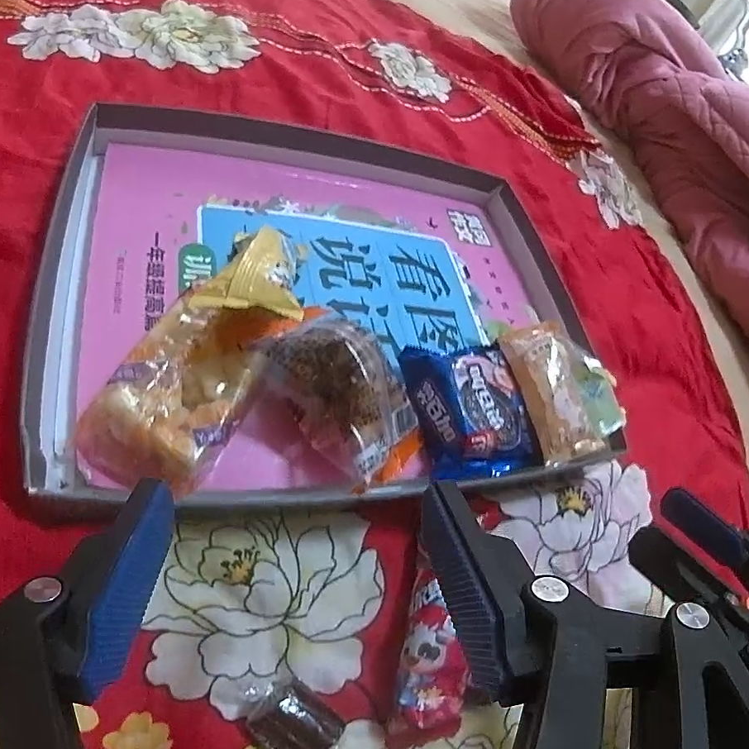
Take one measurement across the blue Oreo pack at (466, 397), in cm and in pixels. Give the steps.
Real size ≈ 6.2 cm
Edge pixels: (453, 353), (490, 475)
Size in pixels = √((490 − 453)² + (475 − 353)²) = 127 px
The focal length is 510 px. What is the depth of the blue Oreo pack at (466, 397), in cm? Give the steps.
Depth = focal length × real size / size in pixels = 510 × 6.2 / 127 = 24.9 cm
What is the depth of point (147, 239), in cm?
24.9
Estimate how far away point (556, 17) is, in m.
0.59
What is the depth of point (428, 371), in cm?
24.0
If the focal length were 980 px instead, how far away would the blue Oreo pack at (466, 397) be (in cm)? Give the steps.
Depth = focal length × real size / size in pixels = 980 × 6.2 / 127 = 47.8 cm
